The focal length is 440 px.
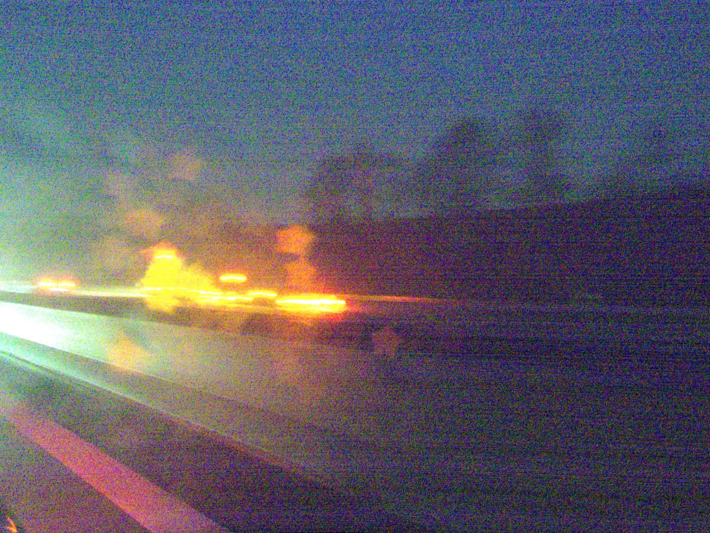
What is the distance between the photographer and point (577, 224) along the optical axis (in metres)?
32.8

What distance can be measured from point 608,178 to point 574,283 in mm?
12683

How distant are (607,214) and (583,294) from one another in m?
8.51

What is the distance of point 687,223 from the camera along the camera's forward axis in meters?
29.2

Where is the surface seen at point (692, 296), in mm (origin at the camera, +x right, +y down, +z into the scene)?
(16978, 1474, 23552)

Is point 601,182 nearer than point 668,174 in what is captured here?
No

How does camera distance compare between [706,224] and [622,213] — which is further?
[622,213]

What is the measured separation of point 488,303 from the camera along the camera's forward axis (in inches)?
1018

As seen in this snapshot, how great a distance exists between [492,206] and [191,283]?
25230 mm

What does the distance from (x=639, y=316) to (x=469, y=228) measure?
1704cm

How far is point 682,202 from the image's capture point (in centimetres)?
2930

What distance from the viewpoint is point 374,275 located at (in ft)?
126

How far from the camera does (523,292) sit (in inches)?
1118

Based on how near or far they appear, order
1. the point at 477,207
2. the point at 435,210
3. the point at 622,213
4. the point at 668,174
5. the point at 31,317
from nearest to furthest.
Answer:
the point at 31,317 → the point at 668,174 → the point at 622,213 → the point at 477,207 → the point at 435,210

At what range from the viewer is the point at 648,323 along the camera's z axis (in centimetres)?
2130

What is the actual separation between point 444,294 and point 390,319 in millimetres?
26639

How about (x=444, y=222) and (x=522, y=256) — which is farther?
(x=444, y=222)

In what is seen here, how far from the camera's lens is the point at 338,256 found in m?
42.8

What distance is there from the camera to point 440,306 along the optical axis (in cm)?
3048

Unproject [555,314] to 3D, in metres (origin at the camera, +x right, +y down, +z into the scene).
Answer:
(10.42, 2.45, 23.89)

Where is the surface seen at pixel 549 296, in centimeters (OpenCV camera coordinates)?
(1163, 177, 2741)

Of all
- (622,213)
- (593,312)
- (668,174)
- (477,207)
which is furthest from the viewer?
(477,207)

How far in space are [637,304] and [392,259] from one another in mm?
18023
